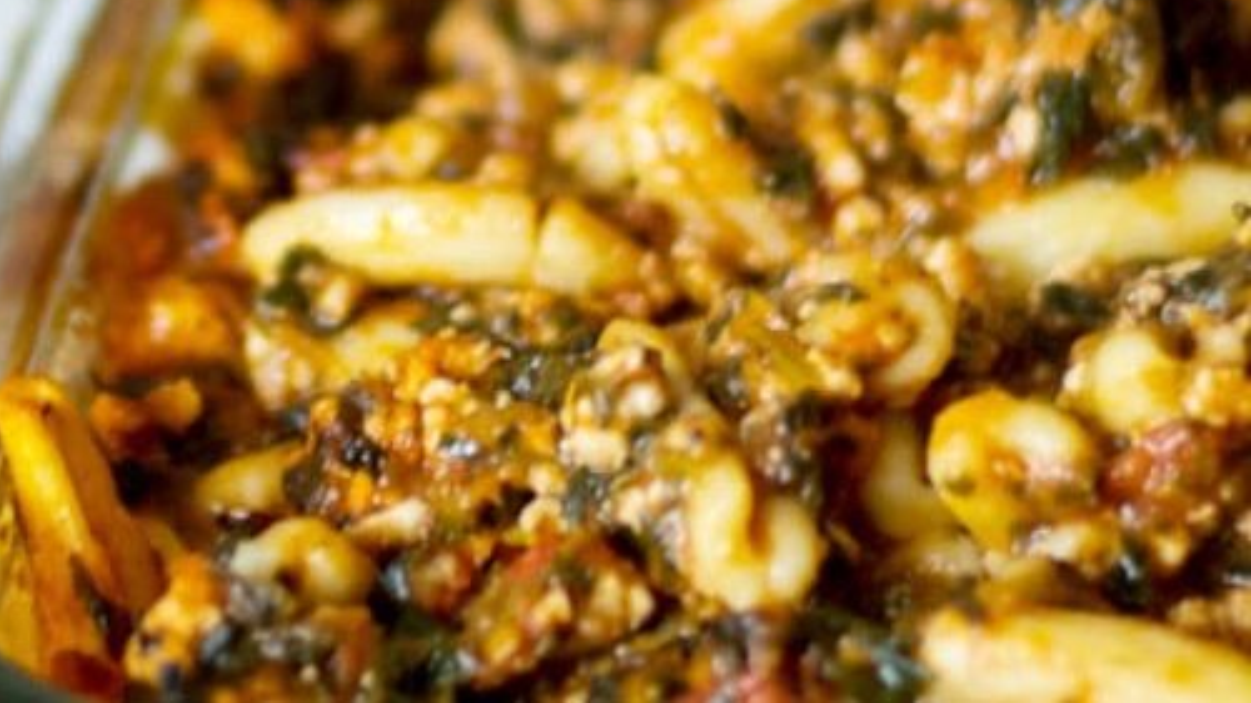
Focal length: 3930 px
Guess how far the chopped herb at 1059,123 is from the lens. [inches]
16.3 in
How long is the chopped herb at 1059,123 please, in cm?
1.2 cm
